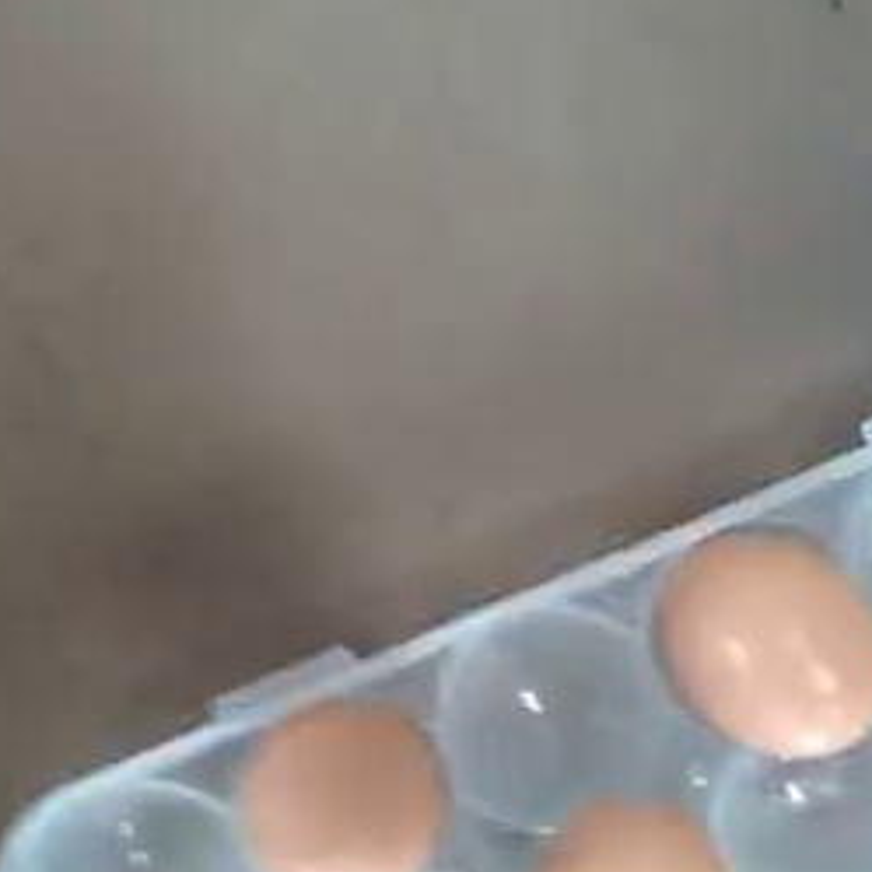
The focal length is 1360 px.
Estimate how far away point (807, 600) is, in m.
0.27
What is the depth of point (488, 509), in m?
0.30
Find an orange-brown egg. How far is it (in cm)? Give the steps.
Location: (337, 796)
Edge pixels: (245, 843), (441, 765)
Size in the image = sqrt((441 - 245)^2 + (843 - 765)^2) = 211 px
Real size ≈ 4.3 cm
Distance from the camera = focal length * real size / size in the image = 1360 * 4.3 / 211 = 27.7 cm
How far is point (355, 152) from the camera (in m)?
0.29
